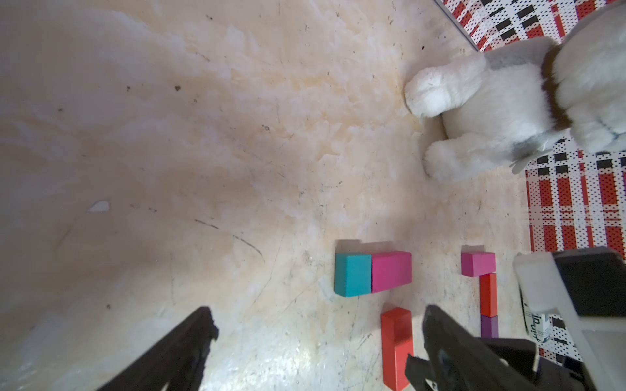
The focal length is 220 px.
Operator: Determine whether pixel (281, 144) is positioned at a distance of less than 300 mm from the camera.
Robot: yes
Operator: Could you check which is nearer to the camera, pixel (477, 88) or pixel (188, 297)?
Robot: pixel (188, 297)
Operator: quick check: pixel (487, 352) or pixel (496, 15) closer to cam?
Robot: pixel (487, 352)
Operator: Work out which of pixel (137, 241) and pixel (207, 96) is closer to the camera.
Robot: pixel (137, 241)
